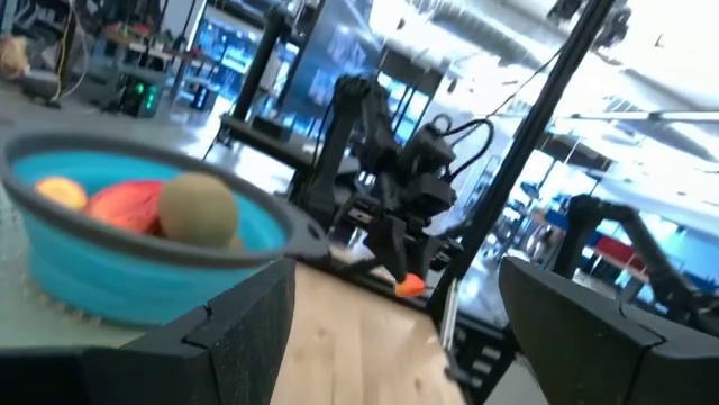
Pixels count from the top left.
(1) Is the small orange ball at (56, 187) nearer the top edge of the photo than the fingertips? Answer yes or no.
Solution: Yes
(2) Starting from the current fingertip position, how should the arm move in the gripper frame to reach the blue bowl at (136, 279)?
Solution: Left: 5.4 inches, down: 2.0 inches and forward: 3.1 inches
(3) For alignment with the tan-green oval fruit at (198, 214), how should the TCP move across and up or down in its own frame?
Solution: Left: 4.7 inches and down: 1.2 inches
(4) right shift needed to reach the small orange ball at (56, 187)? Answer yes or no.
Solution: No
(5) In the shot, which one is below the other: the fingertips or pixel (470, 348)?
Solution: Pixel (470, 348)
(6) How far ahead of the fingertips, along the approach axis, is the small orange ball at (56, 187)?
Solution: 4.2 inches
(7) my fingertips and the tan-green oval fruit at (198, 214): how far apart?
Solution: 6.9 inches
